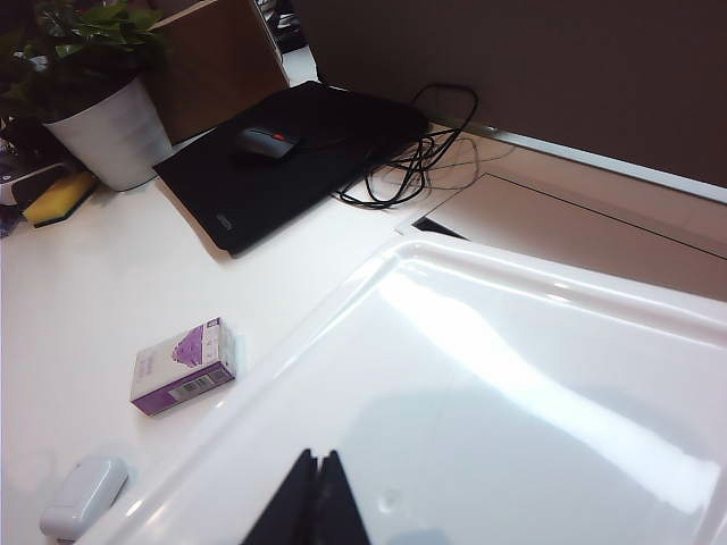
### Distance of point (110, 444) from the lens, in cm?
39.7 cm

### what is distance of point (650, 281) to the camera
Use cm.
33.5 cm

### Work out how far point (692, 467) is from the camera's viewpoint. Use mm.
240 mm

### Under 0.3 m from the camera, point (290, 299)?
No

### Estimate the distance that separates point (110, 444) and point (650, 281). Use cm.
40.4 cm

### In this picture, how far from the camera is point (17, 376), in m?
0.518 m

